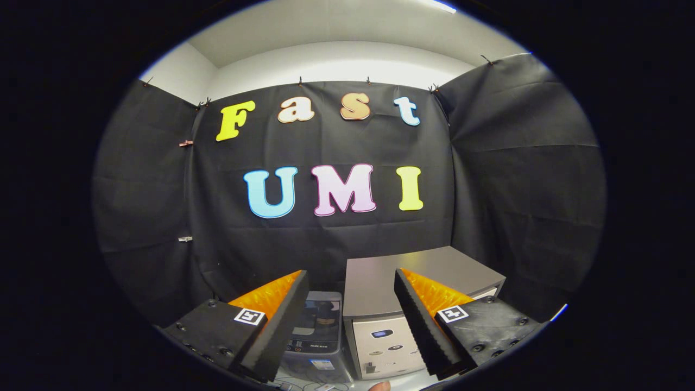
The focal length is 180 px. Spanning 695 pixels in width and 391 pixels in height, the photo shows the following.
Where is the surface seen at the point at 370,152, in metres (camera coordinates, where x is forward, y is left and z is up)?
(1.008, -0.111, 0.337)

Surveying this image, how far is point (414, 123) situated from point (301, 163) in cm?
79.9

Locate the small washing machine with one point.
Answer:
[317,336]

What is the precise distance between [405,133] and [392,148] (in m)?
0.17

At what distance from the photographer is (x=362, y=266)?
0.51 meters

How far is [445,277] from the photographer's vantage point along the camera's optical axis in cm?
36.8

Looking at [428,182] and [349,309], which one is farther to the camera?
[428,182]

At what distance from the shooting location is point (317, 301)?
0.58 meters

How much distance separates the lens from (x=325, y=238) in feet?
3.16

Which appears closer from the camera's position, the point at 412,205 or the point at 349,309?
the point at 349,309

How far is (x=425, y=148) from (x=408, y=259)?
86.4 centimetres

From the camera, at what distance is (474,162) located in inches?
34.29

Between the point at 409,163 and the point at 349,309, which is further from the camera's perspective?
the point at 409,163

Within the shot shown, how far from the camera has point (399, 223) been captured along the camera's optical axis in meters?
1.02

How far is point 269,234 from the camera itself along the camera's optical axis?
916 mm

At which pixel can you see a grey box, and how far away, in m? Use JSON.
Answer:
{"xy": [378, 284], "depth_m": 0.399}

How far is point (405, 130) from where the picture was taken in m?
1.04

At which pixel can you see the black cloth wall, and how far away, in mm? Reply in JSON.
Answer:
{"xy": [326, 244], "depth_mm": 964}

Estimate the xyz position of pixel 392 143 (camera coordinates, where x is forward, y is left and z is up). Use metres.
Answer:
(1.028, -0.251, 0.420)

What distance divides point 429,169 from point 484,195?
403mm
